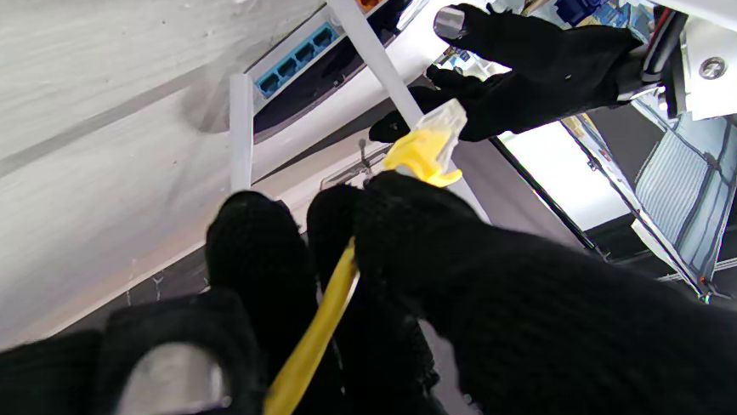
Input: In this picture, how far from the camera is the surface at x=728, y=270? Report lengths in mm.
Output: I'd say 3976 mm.
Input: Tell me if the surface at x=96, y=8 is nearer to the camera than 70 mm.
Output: No
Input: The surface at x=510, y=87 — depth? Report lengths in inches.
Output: 12.3 in from the camera.
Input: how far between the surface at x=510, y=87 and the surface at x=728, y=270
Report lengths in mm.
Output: ~4673 mm
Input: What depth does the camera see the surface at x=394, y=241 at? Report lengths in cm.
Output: Approximately 8.0 cm.
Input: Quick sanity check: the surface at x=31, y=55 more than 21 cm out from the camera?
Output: No
